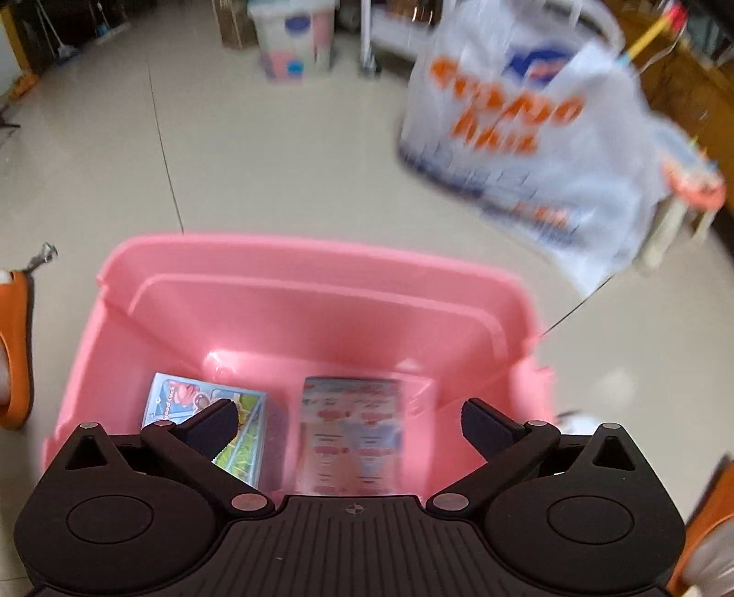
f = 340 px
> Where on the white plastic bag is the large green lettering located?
The large lettering on the white plastic bag is orange, not green, and it is on the upper part of the bag.
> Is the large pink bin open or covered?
Open at the top
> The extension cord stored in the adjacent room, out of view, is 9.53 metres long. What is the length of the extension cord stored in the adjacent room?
The extension cord is 9.53 metres long.
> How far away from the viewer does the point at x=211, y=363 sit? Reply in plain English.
It's roughly 0.313 metres from the lens.
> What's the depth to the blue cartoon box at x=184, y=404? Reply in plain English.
That's 0.223 metres.
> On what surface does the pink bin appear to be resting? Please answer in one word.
Floor
